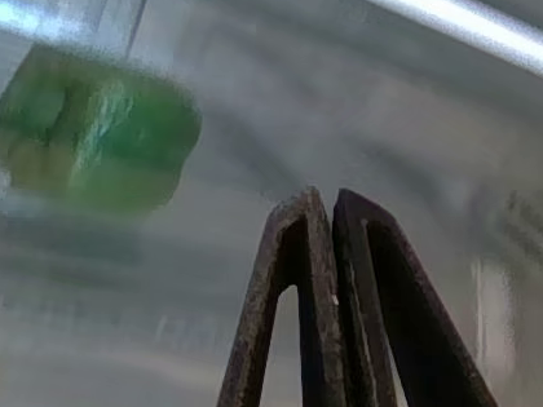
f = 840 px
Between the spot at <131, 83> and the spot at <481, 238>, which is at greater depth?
The spot at <481, 238>.

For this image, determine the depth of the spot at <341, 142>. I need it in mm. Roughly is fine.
Roughly 243 mm.

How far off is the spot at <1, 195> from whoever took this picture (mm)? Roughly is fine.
Roughly 208 mm.

